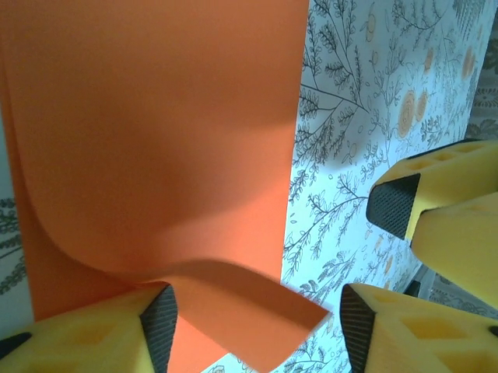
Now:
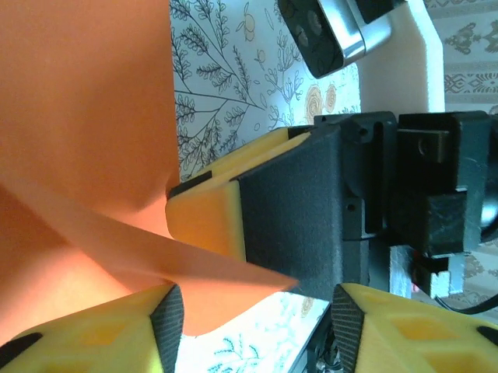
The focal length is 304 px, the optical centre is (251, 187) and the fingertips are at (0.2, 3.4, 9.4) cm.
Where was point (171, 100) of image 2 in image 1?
[296, 93]
